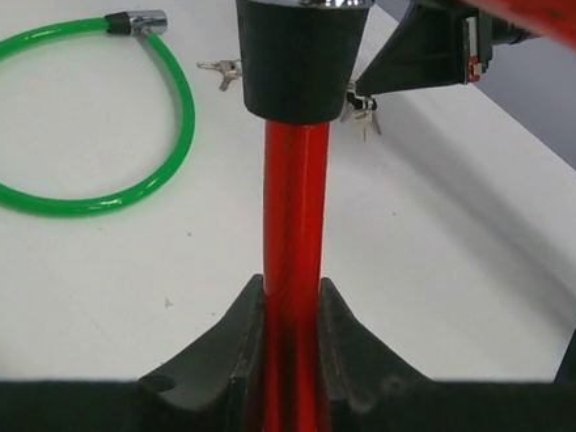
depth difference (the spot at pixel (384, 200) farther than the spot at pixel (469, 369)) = 8.2 centimeters
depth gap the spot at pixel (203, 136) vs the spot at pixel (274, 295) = 35.0 centimeters
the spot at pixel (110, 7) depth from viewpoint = 51.9 centimeters
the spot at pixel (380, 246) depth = 45.7 centimeters
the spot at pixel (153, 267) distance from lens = 36.8 centimeters
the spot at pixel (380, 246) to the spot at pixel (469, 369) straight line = 12.8 centimeters
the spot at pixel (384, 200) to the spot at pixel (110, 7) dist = 33.7 centimeters
